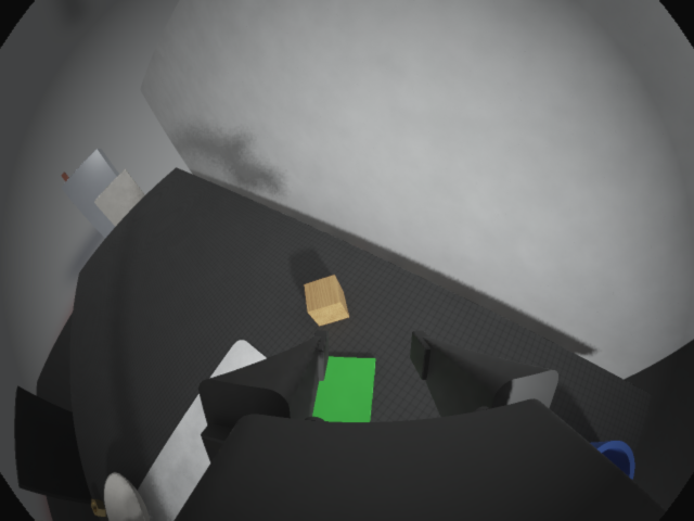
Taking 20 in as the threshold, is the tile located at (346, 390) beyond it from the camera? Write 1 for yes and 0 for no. 0
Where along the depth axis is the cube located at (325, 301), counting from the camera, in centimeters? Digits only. 30.5
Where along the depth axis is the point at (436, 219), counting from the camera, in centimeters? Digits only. 32.2
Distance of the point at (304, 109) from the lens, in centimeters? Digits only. 31.7
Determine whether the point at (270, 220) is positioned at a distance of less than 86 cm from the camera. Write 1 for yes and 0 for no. 1
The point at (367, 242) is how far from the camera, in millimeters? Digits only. 502
